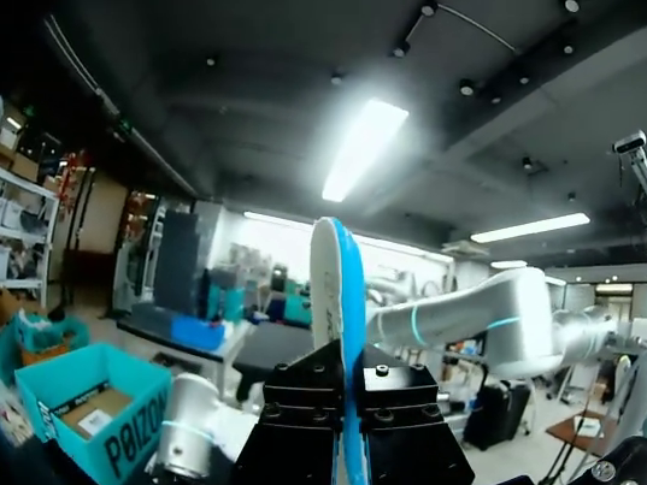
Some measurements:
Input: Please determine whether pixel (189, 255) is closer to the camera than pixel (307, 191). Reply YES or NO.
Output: YES.
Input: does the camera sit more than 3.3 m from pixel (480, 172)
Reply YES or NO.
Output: NO.
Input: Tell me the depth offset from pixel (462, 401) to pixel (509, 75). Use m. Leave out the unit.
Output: -0.39
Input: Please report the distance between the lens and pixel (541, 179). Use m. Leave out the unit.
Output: 2.32
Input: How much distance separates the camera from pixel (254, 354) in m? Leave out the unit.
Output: 1.35
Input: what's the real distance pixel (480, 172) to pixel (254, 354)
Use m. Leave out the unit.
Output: 2.82
